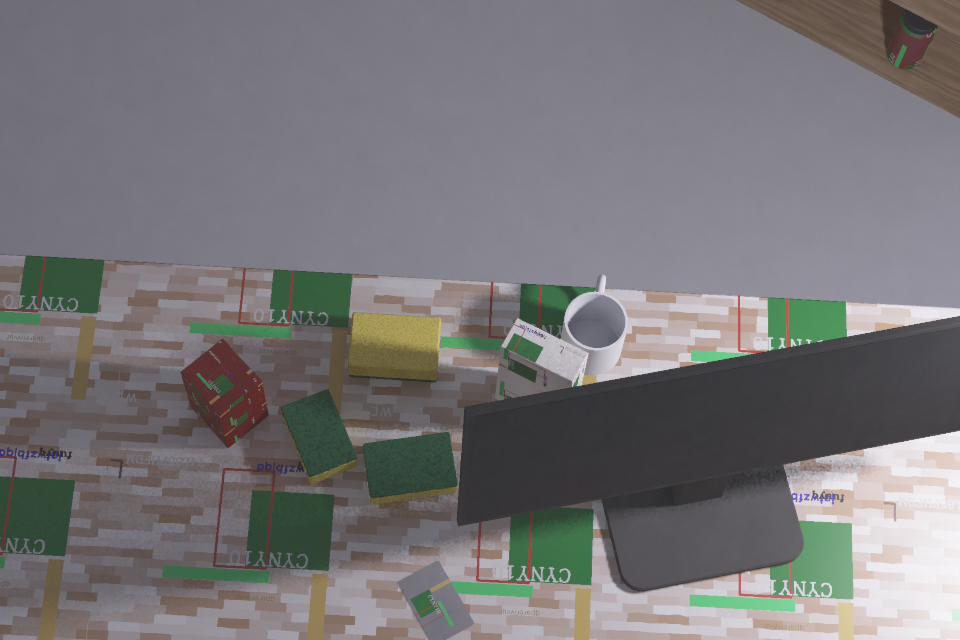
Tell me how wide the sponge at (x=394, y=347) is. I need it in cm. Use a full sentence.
The width across the sponge at (x=394, y=347) works out to 10 centimetres.

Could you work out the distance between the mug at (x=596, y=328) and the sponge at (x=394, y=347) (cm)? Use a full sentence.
In the real scene, the mug at (x=596, y=328) and the sponge at (x=394, y=347) are separated by 25 centimetres, point to point.

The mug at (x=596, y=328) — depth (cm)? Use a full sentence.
Relative to the camera, the mug at (x=596, y=328) sits at a depth of 240 centimetres.

